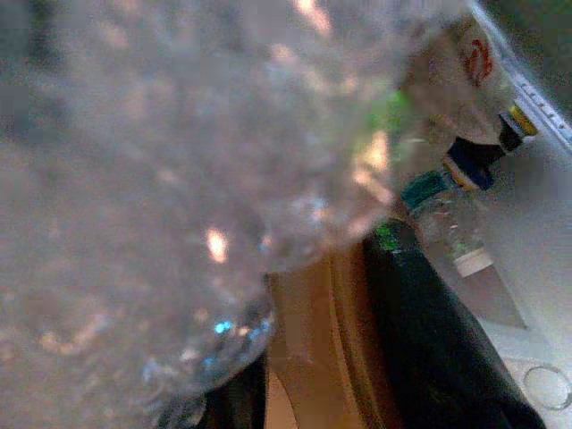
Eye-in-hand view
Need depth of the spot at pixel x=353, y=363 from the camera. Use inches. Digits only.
2.5
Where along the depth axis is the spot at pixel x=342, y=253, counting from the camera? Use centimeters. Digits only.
7.2
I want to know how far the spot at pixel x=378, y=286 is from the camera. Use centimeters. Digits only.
6.6
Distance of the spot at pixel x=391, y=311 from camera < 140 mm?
Yes.
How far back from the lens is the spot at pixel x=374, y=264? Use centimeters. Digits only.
6.8
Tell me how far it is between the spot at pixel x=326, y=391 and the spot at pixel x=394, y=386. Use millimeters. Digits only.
12
